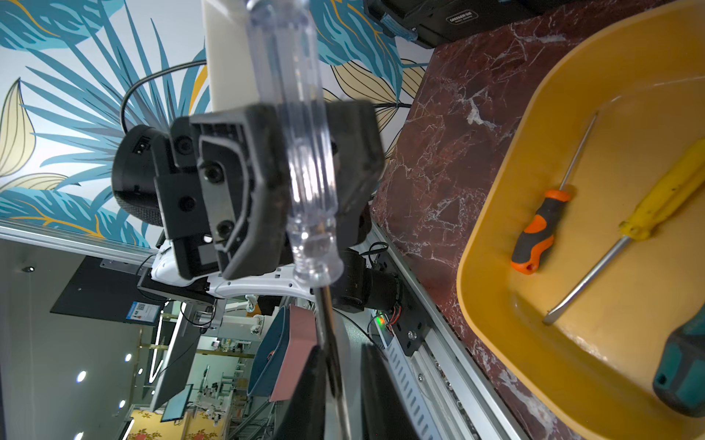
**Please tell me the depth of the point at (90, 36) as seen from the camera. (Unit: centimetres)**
~45.9 cm.

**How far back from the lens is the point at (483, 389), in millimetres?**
~266 mm.

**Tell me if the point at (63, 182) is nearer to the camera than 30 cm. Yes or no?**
No.

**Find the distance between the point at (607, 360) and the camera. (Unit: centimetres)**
~18.5 cm.

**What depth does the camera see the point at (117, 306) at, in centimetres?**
~68.8 cm.

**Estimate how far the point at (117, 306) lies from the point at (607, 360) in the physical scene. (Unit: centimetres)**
~98.0 cm.

